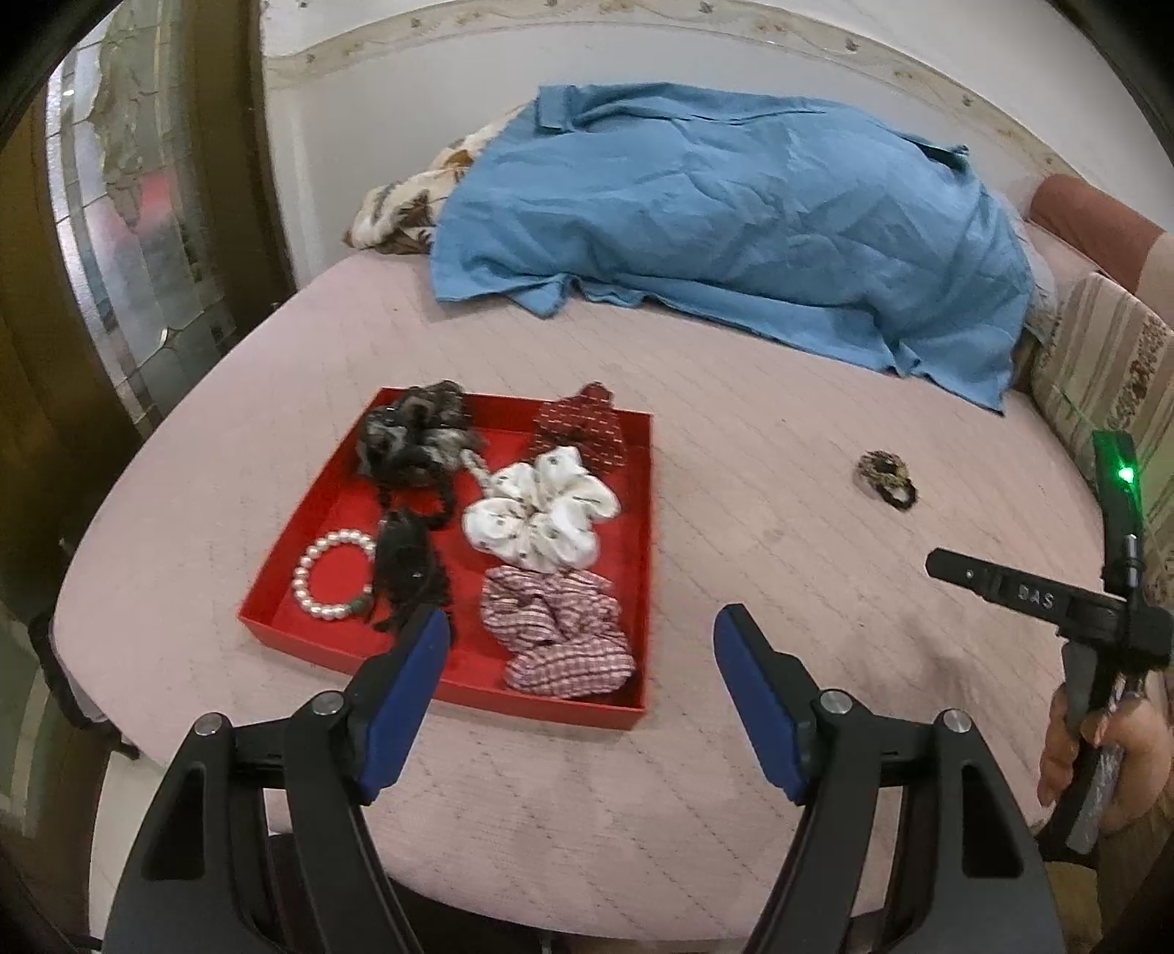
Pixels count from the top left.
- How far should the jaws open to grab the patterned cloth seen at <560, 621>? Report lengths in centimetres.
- Looks like 7.1 cm.
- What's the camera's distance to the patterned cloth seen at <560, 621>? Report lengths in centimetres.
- Somewhere near 22.9 cm.
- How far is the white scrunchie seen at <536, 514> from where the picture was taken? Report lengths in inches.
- Its depth is about 10.7 in.
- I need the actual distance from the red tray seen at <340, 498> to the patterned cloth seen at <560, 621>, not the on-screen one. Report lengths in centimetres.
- Roughly 20.2 cm in a straight line.
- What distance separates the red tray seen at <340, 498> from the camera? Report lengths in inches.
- Estimated at 12.2 in.
